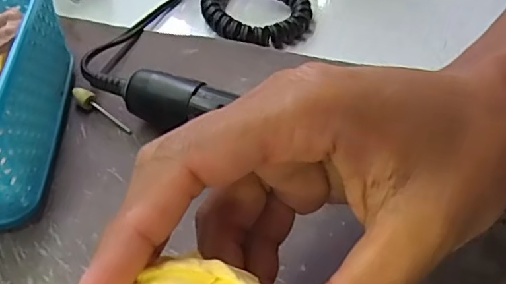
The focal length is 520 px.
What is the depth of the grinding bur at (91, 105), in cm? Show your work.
Edge pixels: (79, 86), (129, 135)
Actual size ≈ 3.8 cm
Size in the image = √((129 − 79)² + (135 − 86)²) = 70 px
Depth = focal length × actual size ÷ size in the image = 520 × 3.8 ÷ 70 = 28.2 cm
